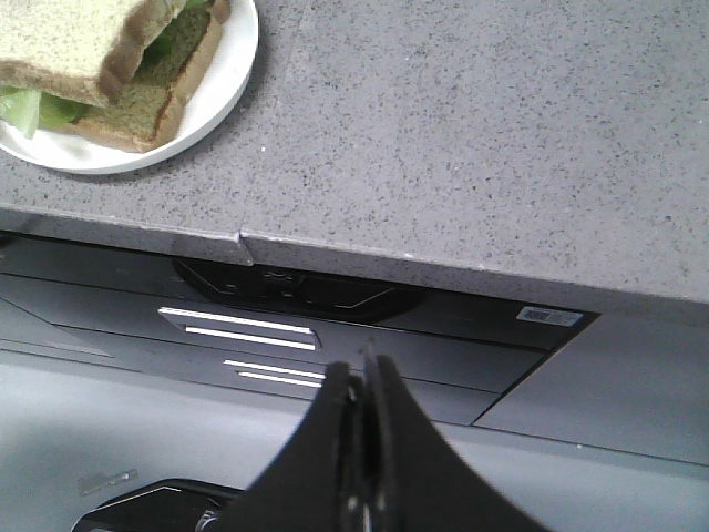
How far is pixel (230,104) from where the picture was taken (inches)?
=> 13in
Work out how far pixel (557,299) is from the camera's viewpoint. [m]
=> 0.31m
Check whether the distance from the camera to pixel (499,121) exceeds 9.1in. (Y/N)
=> Y
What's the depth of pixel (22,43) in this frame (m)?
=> 0.29m
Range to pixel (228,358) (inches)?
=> 31in
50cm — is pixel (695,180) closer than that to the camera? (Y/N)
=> Y
